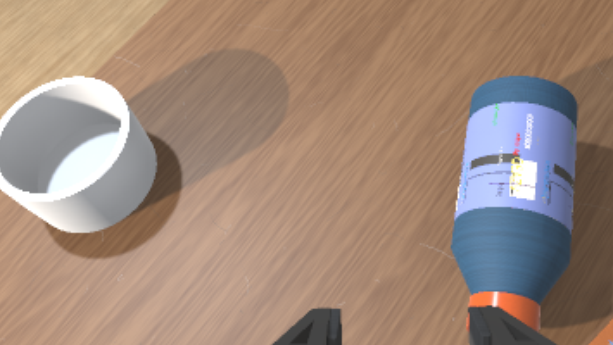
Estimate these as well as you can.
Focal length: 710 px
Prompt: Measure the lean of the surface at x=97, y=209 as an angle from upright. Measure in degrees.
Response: 3 deg

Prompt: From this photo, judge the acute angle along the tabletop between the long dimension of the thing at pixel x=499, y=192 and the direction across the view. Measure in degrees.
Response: 77 deg

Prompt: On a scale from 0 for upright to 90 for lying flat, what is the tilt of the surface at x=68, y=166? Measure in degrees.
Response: 90 deg

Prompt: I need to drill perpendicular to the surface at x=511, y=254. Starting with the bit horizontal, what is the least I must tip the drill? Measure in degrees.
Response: 60 deg

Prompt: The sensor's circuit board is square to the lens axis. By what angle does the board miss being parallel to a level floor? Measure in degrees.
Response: 30 deg

